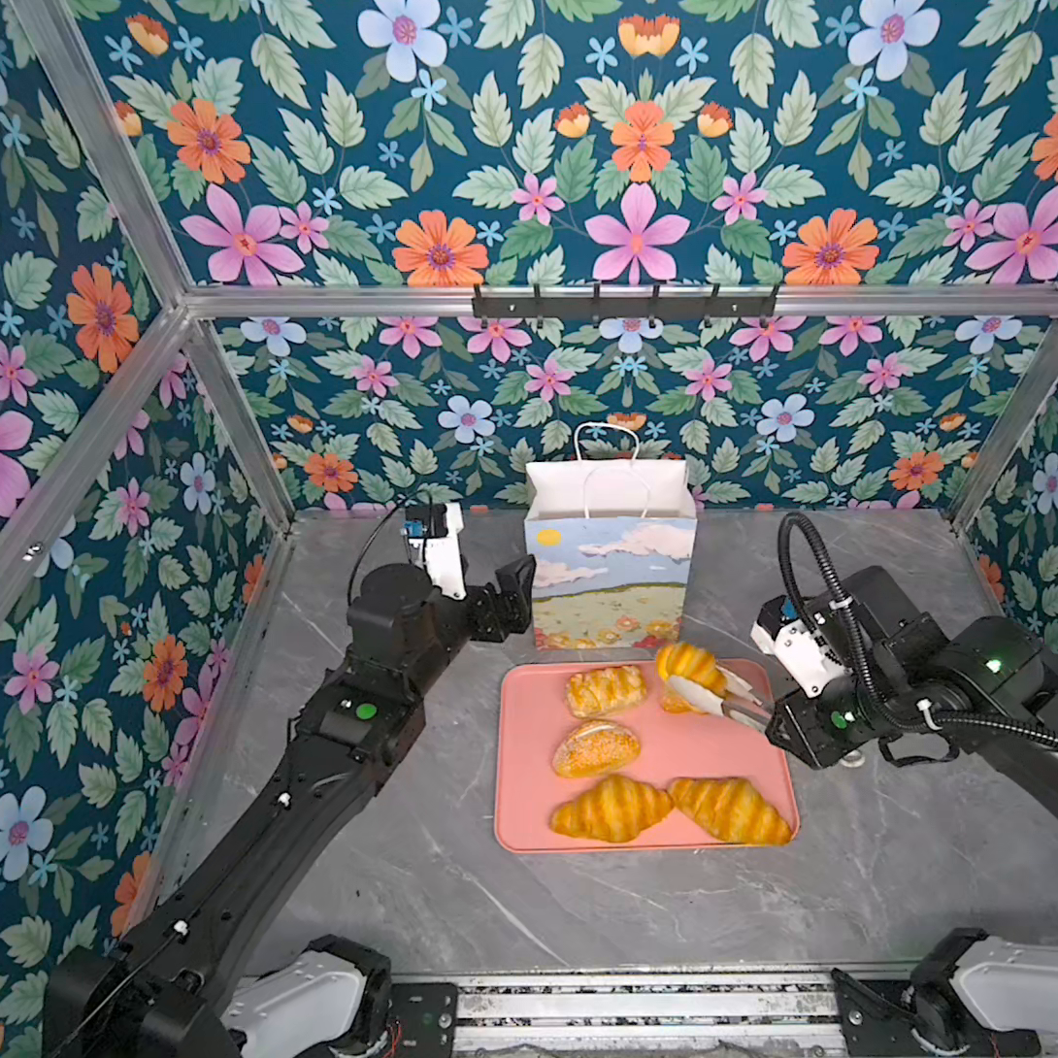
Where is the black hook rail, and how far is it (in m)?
(597, 305), 0.940 m
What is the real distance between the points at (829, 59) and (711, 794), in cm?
82.4
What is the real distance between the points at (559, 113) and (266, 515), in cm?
80.6
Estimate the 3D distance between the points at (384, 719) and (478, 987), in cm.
41.7
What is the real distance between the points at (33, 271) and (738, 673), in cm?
84.9
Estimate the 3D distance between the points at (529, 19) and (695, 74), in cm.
18.0
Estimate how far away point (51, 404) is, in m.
0.76
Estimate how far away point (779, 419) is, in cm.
112.6
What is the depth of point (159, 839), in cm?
93.9
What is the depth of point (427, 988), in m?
0.79
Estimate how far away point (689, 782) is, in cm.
90.6
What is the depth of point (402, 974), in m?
0.81
